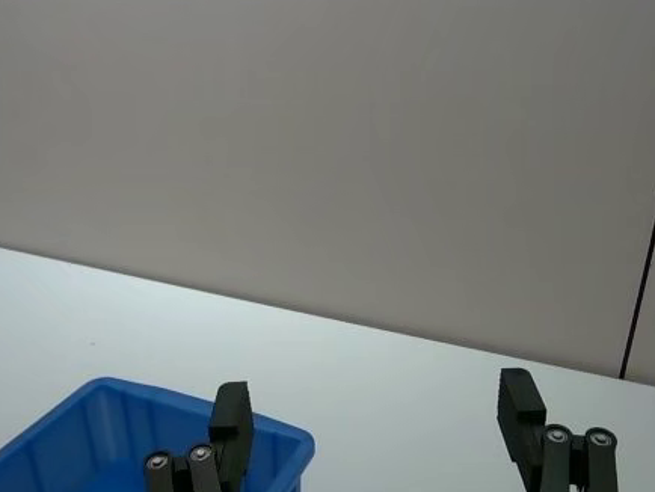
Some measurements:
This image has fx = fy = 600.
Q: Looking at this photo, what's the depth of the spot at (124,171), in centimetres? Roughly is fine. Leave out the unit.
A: 68
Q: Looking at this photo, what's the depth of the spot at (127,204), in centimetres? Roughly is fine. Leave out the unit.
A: 70
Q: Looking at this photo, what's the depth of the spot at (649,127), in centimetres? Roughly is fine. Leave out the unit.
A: 45
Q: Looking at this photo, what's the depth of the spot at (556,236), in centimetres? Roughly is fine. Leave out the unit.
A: 52
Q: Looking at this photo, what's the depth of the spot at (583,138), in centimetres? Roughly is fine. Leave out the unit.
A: 48
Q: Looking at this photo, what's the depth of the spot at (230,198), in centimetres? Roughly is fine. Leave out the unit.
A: 64
